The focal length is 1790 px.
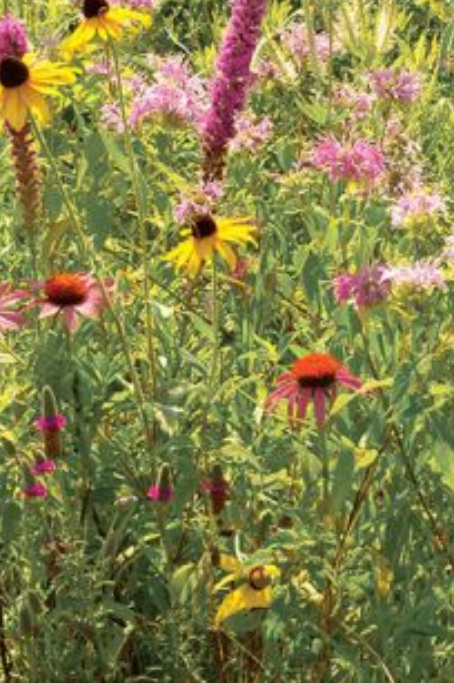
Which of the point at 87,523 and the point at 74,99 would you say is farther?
the point at 74,99

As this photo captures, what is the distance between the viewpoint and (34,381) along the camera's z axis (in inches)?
77.4

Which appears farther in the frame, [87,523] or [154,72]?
[154,72]

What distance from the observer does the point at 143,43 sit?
4.78 m

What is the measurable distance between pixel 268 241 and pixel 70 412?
0.93 m

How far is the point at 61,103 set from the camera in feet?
9.95

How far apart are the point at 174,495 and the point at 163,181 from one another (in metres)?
1.47

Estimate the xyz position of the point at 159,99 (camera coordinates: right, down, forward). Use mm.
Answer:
(-100, -359, 2641)

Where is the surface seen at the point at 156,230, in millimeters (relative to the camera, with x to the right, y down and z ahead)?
(-124, -197, 3163)

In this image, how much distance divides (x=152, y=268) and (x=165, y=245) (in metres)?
0.40

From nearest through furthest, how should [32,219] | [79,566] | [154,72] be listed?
[79,566], [32,219], [154,72]

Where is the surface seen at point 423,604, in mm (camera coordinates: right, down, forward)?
(193, 258, 1764)

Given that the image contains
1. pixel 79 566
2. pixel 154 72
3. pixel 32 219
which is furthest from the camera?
pixel 154 72

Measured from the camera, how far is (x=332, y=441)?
1931 millimetres

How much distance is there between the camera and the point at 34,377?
6.41 ft

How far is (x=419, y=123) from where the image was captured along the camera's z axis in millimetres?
3131

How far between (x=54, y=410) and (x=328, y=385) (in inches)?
12.5

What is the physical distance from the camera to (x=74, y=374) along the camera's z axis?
194 centimetres

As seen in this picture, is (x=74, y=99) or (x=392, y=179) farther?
(x=74, y=99)

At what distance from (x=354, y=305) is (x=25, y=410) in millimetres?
503

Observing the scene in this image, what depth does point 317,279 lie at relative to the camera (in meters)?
2.22

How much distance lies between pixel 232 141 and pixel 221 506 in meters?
0.76

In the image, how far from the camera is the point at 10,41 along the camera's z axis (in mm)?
2127
